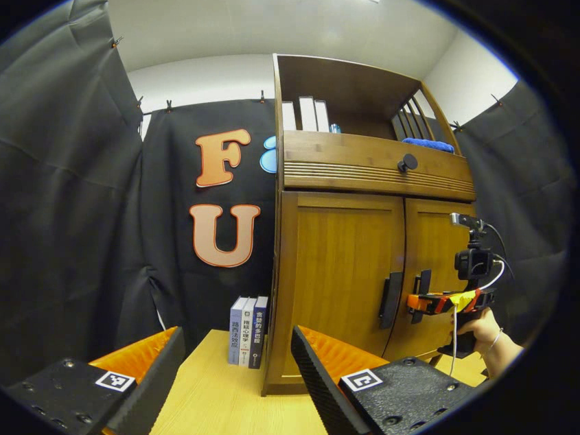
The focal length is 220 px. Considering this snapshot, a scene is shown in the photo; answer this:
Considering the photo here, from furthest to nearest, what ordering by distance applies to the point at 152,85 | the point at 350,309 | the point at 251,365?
1. the point at 152,85
2. the point at 251,365
3. the point at 350,309

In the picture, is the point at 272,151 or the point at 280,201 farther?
the point at 272,151

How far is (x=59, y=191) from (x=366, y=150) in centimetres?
80.8

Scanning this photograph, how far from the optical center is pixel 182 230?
0.99 meters

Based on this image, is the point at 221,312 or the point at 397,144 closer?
the point at 397,144

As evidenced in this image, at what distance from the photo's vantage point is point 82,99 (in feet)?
1.15

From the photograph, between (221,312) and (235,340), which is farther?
(221,312)

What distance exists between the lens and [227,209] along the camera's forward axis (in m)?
1.02

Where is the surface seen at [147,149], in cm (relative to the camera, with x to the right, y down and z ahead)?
(-73.6, -42.5, 93.7)

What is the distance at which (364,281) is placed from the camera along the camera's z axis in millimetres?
457

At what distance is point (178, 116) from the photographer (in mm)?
1043

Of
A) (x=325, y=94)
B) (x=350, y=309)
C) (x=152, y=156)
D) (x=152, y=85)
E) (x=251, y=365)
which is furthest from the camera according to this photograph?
(x=152, y=85)

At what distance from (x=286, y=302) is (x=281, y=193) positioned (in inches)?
10.47

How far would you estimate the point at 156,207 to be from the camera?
0.93m

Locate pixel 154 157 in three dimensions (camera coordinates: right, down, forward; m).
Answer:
(-0.690, -0.370, 0.947)

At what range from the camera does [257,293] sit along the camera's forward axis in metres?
1.02

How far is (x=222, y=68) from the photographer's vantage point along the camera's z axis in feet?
4.55

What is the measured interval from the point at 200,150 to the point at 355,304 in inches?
41.00

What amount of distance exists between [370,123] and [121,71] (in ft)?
3.84

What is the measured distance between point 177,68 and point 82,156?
164.6cm

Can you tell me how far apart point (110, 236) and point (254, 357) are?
73.6 centimetres

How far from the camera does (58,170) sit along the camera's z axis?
320 mm

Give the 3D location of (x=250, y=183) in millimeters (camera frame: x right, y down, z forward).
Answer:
(-188, -187, 1037)
